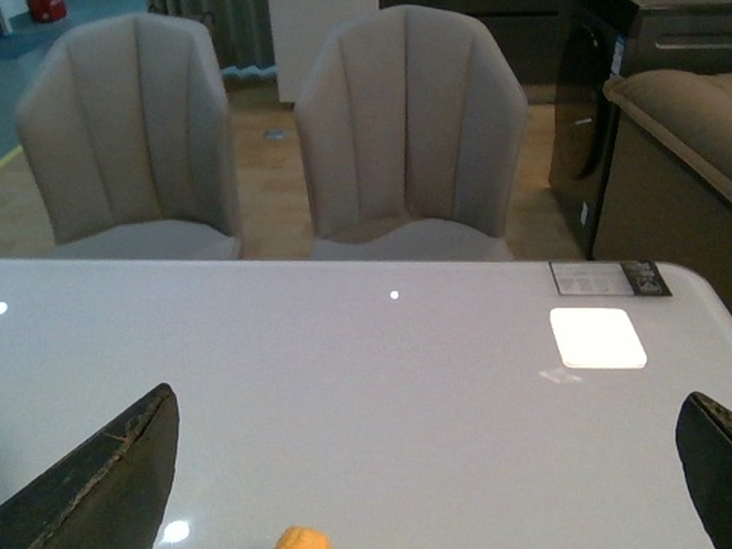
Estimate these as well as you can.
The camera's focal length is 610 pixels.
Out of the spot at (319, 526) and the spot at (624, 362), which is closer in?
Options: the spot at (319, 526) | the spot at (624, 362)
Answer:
the spot at (319, 526)
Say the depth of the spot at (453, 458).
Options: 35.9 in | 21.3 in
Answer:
21.3 in
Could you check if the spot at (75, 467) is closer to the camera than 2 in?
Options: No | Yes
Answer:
No
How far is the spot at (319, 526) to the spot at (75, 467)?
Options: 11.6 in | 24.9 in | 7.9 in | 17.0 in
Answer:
17.0 in
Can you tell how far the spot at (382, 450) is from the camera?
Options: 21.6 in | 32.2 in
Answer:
21.6 in
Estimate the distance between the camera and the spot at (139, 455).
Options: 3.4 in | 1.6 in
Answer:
3.4 in
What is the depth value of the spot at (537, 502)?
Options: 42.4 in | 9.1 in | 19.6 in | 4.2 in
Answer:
19.6 in
